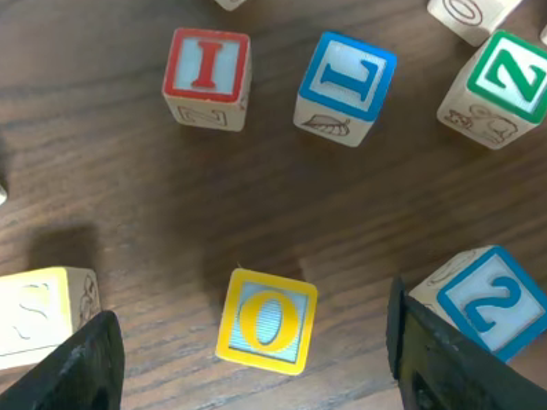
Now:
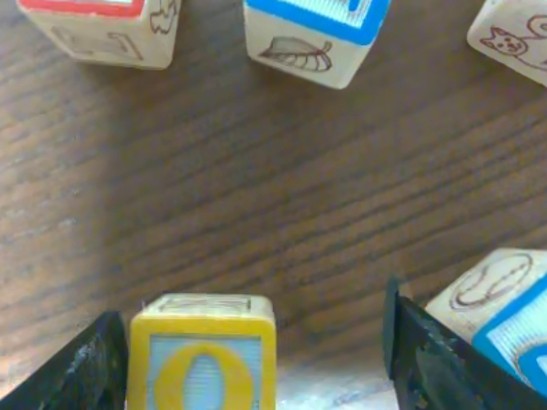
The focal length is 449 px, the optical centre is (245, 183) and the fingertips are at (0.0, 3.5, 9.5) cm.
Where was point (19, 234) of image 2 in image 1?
[140, 238]
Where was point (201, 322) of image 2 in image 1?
[274, 279]
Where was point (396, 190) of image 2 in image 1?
[392, 214]
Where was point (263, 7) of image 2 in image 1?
[310, 97]
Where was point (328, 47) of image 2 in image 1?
[348, 122]
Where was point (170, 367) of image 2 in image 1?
[251, 302]
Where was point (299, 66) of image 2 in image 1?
[328, 132]
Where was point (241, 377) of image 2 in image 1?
[293, 316]
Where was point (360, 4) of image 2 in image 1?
[367, 97]
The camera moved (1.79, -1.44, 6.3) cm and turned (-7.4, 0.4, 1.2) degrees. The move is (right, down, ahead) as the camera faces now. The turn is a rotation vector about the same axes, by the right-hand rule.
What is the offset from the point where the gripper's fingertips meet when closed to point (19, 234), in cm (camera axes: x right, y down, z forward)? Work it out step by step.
Match in image 1: (140, 238)
Lens distortion: small
With the camera's turn undone = (140, 238) rotated by (7.4, -0.4, -1.2) degrees = (138, 182)
Disparity in x = 138 - 19 = 119 px
Pixels from centre = 138 - 245 = -107 px
Depth = (focal length * move right - pixels from centre * move ahead) / disparity = (449 * 1.79 - (-107) * 6.3) / 119 = (803.71 - (-674.1)) / 119 = 1477.81 / 119 = 12.4 cm
Right of the camera = (x - centre x) * depth / focal length = (19 - 245) * 12.4 / 449 = -6.2 cm
Down from the camera = (y - centre y) * depth / focal length = (234 - 183) * 12.4 / 449 = 1.4 cm
From the fingertips = (right, down, depth) - fingertips = (-6.2, 1.4, 12.4) - (0.0, 3.5, 9.5) = (-6.2, -2.1, 2.9) cm
Between the fingers? no
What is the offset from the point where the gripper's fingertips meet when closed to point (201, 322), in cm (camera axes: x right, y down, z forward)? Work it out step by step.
Match in image 1: (274, 279)
Lens distortion: small
With the camera's turn undone = (274, 279) rotated by (7.4, -0.4, -1.2) degrees = (272, 219)
Disparity in y = 219 - 322 = -103 px
Pixels from centre = 219 - 183 = 36 px
Depth = (focal length * move down - pixels from centre * move ahead) / disparity = (449 * (-1.44) - 36 * 6.3) / (-103) = (-646.56 - 226.8) / (-103) = -873.36 / (-103) = 8.5 cm
Right of the camera = (x - centre x) * depth / focal length = (201 - 245) * 8.5 / 449 = -0.8 cm
Down from the camera = (y - centre y) * depth / focal length = (322 - 183) * 8.5 / 449 = 2.6 cm
From the fingertips = (right, down, depth) - fingertips = (-0.8, 2.6, 8.5) - (0.0, 3.5, 9.5) = (-0.8, -0.9, -1.0) cm
Between the fingers? maybe
